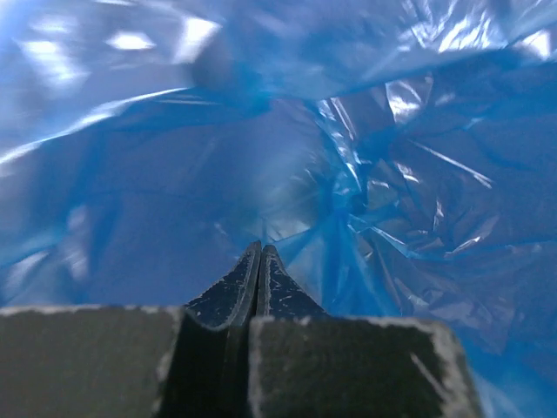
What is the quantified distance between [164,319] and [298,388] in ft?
0.048

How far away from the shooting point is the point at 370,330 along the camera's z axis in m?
0.033

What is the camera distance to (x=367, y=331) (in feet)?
0.108

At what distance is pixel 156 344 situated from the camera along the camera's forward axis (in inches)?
1.27

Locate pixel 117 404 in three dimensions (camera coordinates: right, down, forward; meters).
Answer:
(-0.014, 0.017, 0.029)

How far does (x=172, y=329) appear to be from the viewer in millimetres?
34

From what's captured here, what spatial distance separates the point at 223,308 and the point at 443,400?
57 mm

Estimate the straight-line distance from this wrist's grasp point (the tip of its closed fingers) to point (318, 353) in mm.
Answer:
118

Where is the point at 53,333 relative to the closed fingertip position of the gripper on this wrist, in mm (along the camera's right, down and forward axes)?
(-16, -6, -117)

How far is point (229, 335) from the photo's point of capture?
5.0 cm

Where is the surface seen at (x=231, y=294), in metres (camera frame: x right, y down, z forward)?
(-0.012, 0.022, 0.089)

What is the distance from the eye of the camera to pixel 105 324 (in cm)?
3.3

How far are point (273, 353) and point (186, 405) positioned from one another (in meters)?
0.017

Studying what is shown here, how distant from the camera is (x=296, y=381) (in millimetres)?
30

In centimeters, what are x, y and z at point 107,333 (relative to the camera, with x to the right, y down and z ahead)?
(-1.6, 1.2, 3.3)

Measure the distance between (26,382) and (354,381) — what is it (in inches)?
1.15

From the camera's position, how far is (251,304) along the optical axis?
8.5 centimetres

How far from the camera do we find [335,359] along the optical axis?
0.031 metres
